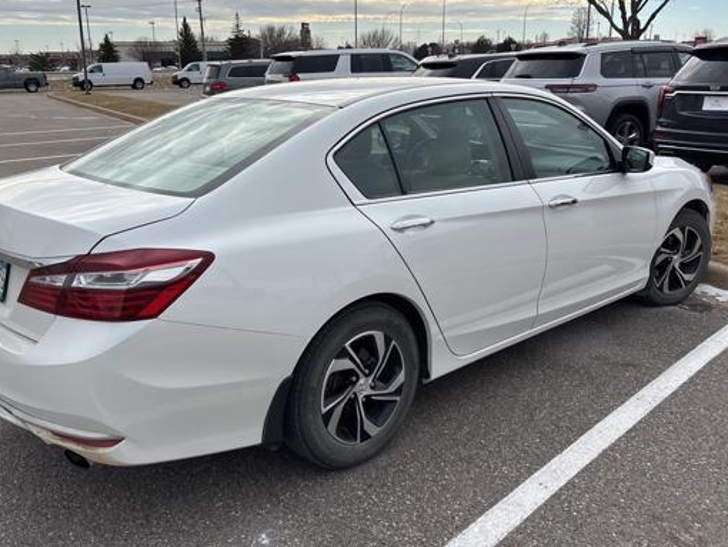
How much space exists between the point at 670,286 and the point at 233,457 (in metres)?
3.22

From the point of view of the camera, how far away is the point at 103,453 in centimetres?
229

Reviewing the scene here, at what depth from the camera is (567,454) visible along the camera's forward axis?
3055 mm

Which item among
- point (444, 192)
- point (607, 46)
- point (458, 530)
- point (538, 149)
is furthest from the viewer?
point (607, 46)

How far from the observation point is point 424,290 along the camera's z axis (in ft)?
9.61

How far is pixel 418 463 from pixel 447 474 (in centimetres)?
14

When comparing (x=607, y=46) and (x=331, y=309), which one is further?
(x=607, y=46)

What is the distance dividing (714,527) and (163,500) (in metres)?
2.07

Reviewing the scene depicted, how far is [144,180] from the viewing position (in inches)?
111

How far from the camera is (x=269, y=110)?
3157 mm

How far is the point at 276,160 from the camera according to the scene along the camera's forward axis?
2.63 m

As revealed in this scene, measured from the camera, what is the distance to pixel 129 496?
274 cm

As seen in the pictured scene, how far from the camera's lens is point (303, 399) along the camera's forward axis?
8.54ft

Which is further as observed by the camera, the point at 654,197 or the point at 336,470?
the point at 654,197

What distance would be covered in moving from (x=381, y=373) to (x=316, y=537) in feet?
2.42

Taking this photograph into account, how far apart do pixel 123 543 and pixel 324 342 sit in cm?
102

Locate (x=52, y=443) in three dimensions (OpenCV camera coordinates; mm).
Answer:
(-1092, 594, 2392)

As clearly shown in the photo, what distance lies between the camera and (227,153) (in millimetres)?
2827

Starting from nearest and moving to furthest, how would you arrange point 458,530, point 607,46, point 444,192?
point 458,530 → point 444,192 → point 607,46

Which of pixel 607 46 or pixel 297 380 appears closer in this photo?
pixel 297 380

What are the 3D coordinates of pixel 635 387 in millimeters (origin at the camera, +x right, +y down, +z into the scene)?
(1404, 589, 3661)

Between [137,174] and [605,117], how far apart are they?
8521 mm

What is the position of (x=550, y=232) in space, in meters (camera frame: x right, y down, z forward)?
(0.93, -0.21, 3.50)
